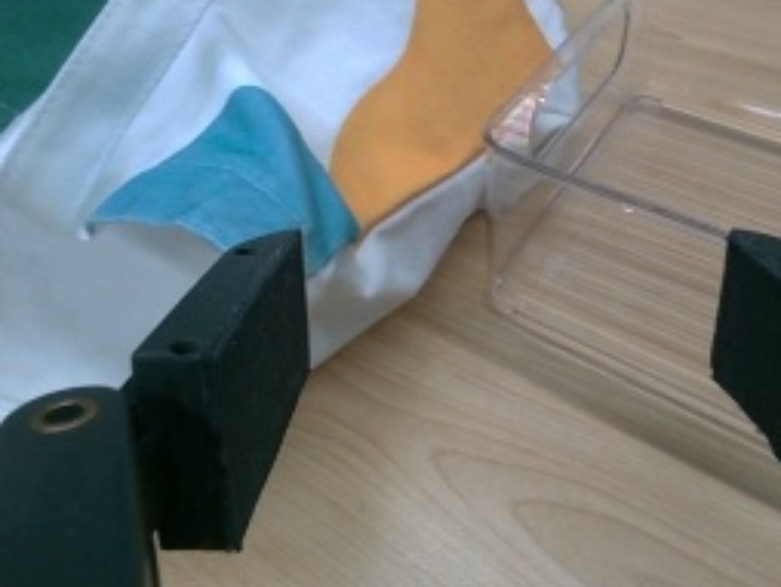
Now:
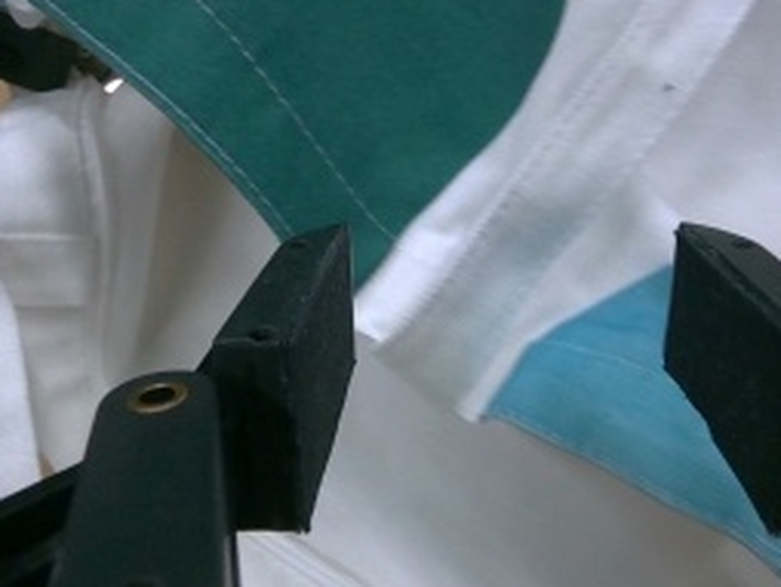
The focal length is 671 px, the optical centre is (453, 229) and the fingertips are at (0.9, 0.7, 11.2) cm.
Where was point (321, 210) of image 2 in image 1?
out of view
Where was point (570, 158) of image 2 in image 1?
[132, 22]
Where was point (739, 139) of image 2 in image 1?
[313, 9]
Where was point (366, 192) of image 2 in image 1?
out of view
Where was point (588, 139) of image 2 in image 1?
[147, 6]
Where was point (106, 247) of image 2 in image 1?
out of view
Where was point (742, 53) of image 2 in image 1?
out of view
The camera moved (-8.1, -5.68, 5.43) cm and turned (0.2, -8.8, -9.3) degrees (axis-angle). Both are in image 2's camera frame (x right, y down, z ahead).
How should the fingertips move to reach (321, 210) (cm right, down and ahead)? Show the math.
Same point in image 1: out of view, so can't triangulate
Depth by eye ≈ 15.9 cm
Right of the camera = (x - centre x) · depth / focal length = (321 - 453) · 15.9 / 671 = -3.1 cm
Down from the camera = (y - centre y) · depth / focal length = (210 - 229) · 15.9 / 671 = -0.5 cm
From the fingertips = (right, down, depth) - fingertips = (-3.1, -0.5, 15.9) - (0.9, 0.7, 11.2) = (-4.0, -1.2, 4.7) cm
Between the fingers? no
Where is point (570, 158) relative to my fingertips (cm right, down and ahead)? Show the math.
Same point in image 1: (132, 22)
Lens distortion: small
With the camera's turn undone = (132, 22) rotated by (-0.2, 8.8, 9.3) degrees = (285, -3)
Parallax in x = 285 - 570 = -285 px
Pixels from centre = 285 - 453 = -168 px
Depth = (focal length · move right - pixels from centre · move ahead) / parallax = (671 · (-8.1) - (-168) · 5.43) / (-285) = (-5435.1 - (-912.24)) / (-285) = -4522.86 / (-285) = 15.9 cm
Right of the camera = (x - centre x) · depth / focal length = (570 - 453) · 15.9 / 671 = 2.8 cm
Down from the camera = (y - centre y) · depth / focal length = (158 - 229) · 15.9 / 671 = -1.7 cm
From the fingertips = (right, down, depth) - fingertips = (2.8, -1.7, 15.9) - (0.9, 0.7, 11.2) = (1.9, -2.4, 4.7) cm
Between the fingers? no
